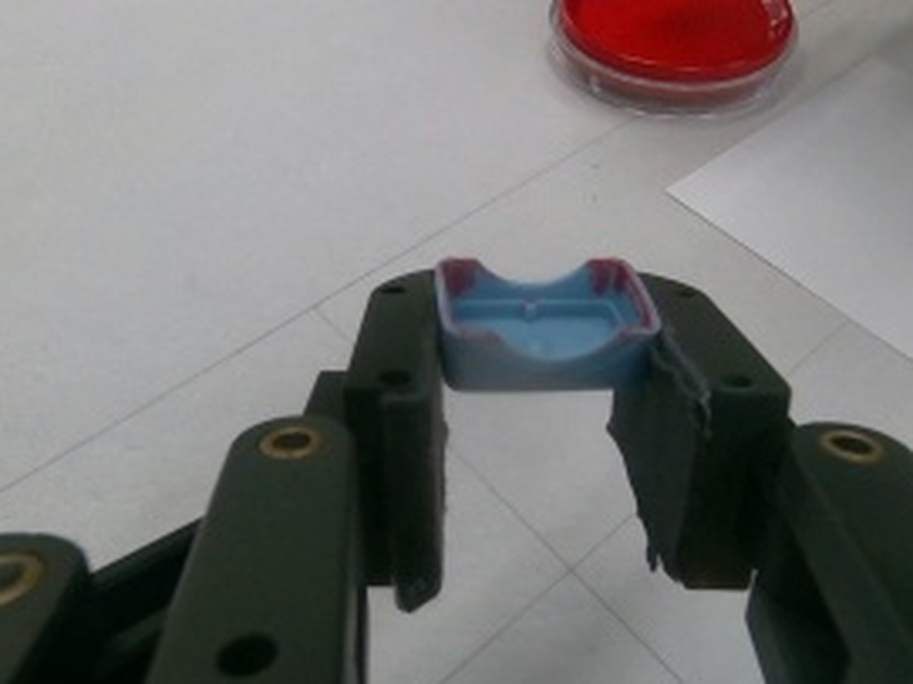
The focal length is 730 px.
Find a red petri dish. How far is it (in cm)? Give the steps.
Position in the image: (678, 55)
Edges: (564, 53), (786, 53)
Size in pixels = 786 - 564 = 222 px
True size ≈ 6.9 cm
Distance = focal length * true size / size in pixels = 730 * 6.9 / 222 = 22.7 cm
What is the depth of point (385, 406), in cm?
8.1
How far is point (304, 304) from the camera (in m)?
0.19
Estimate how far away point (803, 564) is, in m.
0.08
